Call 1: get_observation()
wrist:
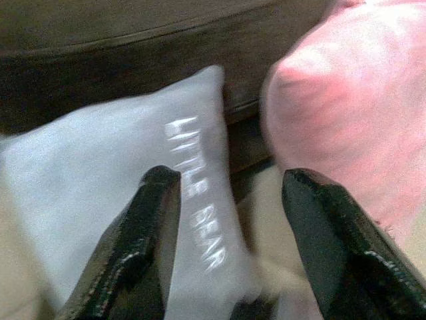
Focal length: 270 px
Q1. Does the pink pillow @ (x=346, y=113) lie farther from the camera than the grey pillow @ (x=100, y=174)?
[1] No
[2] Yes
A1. [1] No

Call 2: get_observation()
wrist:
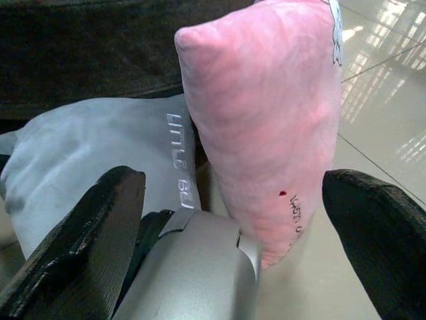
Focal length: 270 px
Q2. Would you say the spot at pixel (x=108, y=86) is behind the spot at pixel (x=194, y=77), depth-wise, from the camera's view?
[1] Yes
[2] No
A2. [1] Yes

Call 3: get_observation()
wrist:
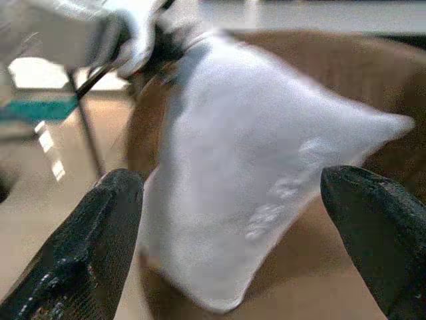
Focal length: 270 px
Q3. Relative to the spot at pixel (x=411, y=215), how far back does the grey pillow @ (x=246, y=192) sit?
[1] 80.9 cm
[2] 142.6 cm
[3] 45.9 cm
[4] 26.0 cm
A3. [4] 26.0 cm

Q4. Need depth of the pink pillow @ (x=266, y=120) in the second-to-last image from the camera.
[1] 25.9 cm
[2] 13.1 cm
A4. [1] 25.9 cm

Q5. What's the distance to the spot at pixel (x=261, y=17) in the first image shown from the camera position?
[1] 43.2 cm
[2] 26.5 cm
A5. [2] 26.5 cm

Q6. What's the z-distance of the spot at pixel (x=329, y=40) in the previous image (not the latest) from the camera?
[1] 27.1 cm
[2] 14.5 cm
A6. [1] 27.1 cm

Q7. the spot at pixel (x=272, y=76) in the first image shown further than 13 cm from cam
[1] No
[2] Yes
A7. [2] Yes

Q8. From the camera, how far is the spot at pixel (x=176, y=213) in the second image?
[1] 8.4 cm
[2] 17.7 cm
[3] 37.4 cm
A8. [2] 17.7 cm

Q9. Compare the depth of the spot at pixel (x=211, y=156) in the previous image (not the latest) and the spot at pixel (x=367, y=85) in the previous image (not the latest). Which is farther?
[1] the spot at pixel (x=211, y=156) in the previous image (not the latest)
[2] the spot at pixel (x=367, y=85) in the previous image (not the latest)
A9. [2] the spot at pixel (x=367, y=85) in the previous image (not the latest)

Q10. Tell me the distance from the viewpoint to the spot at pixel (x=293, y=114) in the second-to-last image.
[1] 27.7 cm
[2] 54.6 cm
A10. [1] 27.7 cm

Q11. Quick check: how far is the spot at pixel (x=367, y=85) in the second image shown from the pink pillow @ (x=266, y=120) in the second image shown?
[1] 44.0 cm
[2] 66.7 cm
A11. [2] 66.7 cm

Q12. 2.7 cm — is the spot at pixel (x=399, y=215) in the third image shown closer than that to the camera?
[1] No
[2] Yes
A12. [1] No

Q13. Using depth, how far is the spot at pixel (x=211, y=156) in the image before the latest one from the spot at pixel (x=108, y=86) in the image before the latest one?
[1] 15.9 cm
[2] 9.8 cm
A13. [1] 15.9 cm

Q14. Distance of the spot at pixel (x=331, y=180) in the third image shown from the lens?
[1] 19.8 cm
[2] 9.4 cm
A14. [2] 9.4 cm

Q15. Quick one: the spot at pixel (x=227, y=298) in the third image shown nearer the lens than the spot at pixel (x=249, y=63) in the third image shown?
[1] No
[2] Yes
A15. [1] No

